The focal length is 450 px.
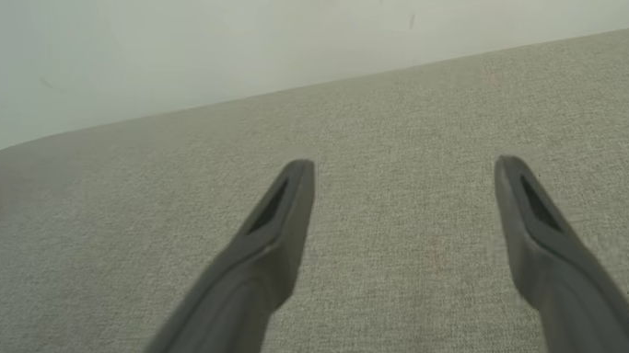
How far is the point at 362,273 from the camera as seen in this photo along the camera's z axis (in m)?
0.226

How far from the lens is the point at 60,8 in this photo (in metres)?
0.660

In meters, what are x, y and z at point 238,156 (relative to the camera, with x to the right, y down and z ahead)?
(-0.054, -0.015, 0.356)

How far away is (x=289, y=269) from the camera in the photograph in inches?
3.54

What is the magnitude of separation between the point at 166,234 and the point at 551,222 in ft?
0.865

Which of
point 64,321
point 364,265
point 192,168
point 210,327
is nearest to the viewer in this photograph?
point 210,327

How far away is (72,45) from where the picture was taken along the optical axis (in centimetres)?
69.2

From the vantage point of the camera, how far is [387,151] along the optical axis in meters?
0.294

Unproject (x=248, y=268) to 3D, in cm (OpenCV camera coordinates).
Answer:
(-1.1, 1.5, 8.3)

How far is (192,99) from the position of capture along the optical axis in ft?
2.269

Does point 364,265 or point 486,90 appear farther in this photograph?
point 486,90

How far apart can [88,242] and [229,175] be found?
0.095 metres

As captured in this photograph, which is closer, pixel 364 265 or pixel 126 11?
pixel 364 265

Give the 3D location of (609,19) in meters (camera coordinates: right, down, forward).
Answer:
(0.342, -0.182, 0.454)

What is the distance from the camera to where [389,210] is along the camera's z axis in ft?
0.822

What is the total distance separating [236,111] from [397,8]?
0.233 metres

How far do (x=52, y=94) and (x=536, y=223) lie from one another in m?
0.812

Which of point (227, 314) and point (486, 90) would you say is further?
point (486, 90)

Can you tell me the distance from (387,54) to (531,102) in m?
0.305

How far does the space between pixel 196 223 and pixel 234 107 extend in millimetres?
184

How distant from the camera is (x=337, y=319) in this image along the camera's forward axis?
0.700 feet

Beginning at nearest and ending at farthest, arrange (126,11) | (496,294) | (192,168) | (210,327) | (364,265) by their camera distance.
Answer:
(210,327) < (496,294) < (364,265) < (192,168) < (126,11)

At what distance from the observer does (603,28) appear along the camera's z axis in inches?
18.15
